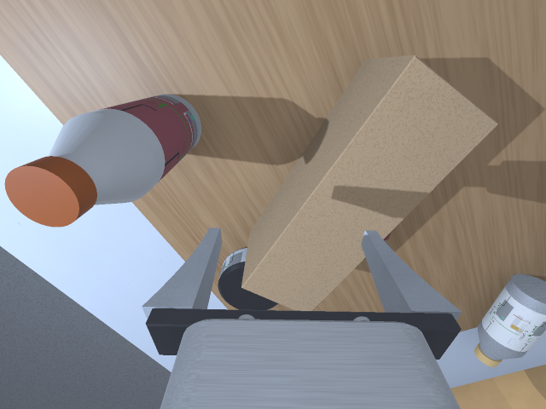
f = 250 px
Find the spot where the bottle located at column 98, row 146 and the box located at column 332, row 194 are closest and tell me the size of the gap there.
About 0.097 m
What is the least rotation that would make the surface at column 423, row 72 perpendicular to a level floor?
About 90 deg
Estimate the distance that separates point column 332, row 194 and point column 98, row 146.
About 0.145 m
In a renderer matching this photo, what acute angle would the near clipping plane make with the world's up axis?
About 62 deg
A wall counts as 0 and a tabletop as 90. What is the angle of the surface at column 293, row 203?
About 0 deg
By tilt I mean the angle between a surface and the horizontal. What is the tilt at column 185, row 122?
About 90 deg
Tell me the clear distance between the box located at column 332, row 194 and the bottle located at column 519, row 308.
About 0.244 m
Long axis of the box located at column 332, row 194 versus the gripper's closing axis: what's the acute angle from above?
About 60 deg
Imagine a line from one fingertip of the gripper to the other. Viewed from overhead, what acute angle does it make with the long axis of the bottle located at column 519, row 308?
About 87 deg
